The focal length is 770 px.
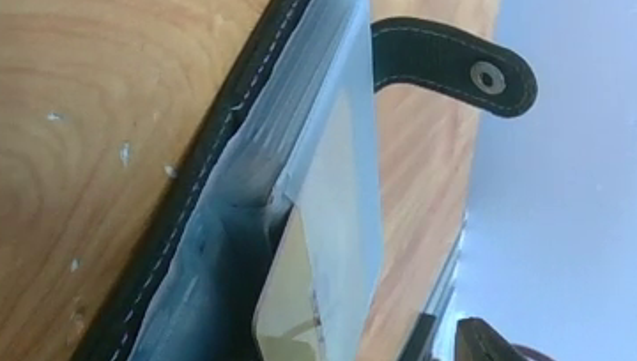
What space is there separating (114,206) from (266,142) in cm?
3.3

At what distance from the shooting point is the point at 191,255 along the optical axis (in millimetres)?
116

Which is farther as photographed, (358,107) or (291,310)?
(358,107)

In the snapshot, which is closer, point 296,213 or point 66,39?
point 66,39

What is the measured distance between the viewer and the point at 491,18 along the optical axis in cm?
55.4

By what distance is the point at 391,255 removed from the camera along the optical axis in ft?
1.085

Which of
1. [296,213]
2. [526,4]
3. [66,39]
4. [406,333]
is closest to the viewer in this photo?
[66,39]

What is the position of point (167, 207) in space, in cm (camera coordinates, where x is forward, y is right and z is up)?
(11.5, -2.2, -0.4)

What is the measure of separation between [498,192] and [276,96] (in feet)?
1.938

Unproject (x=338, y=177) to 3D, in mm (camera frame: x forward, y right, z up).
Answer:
(156, 4, 0)

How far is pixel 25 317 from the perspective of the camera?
8.8cm

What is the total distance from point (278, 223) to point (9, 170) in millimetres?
52

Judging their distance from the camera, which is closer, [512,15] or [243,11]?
[243,11]

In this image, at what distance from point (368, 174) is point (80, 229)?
0.094 metres

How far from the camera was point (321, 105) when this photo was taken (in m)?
0.137

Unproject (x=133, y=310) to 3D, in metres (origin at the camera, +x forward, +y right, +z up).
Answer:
(0.105, -0.025, -0.018)

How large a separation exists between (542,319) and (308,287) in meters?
0.619

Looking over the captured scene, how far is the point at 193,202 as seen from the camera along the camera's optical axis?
117 mm

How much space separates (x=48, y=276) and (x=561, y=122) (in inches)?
24.79

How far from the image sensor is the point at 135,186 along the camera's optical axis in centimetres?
10.7

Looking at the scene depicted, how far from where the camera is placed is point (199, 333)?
0.119 metres

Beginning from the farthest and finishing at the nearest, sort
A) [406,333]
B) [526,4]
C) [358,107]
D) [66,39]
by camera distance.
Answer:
[526,4] → [406,333] → [358,107] → [66,39]

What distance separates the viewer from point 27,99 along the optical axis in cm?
8.2
